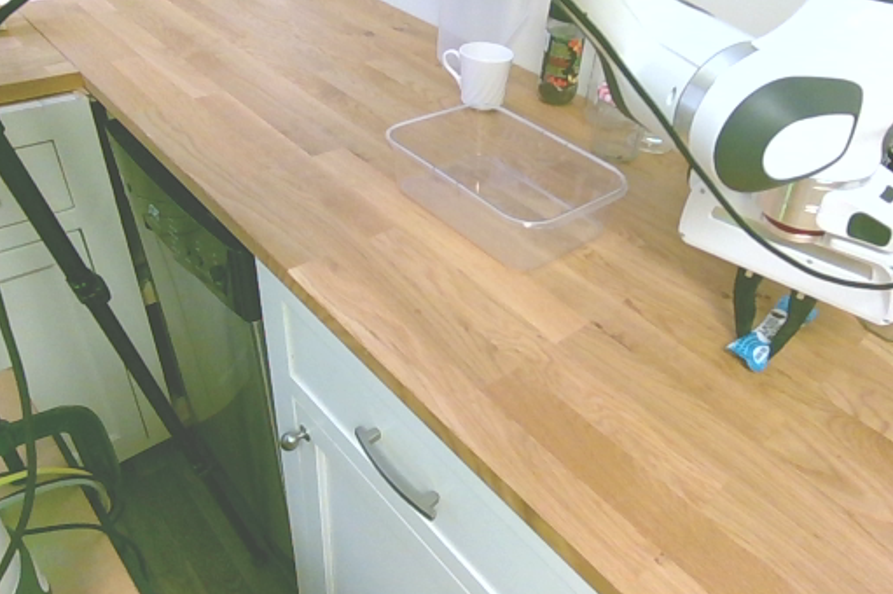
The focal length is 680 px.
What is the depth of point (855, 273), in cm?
54.7
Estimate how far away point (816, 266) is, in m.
0.568
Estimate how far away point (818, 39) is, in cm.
43.4
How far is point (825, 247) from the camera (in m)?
0.557
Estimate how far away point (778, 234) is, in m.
0.581
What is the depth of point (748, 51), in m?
0.445
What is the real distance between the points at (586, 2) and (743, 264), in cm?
29.7
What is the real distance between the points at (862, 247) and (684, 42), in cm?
21.0
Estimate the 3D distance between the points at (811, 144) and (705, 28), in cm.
11.2
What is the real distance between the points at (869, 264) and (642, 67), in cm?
24.0
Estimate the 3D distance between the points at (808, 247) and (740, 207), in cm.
6.4
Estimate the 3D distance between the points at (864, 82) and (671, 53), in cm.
12.5
